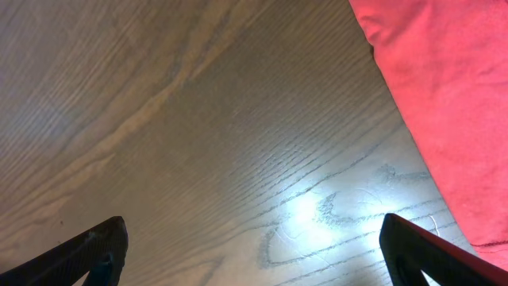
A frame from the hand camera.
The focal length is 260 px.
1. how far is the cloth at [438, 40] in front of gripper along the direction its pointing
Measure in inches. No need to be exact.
Around 6 in forward.
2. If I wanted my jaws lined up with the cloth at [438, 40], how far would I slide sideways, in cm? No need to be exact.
My estimate is 15 cm to the right.
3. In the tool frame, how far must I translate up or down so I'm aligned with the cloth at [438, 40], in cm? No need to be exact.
It's 6 cm up in the gripper's frame.
